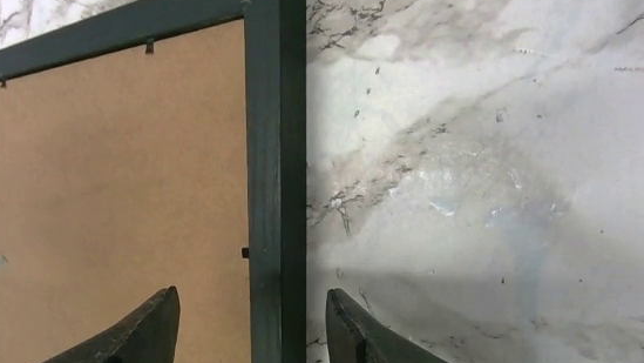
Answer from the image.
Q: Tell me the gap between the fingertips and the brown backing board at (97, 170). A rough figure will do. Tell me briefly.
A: approx 0.12 m
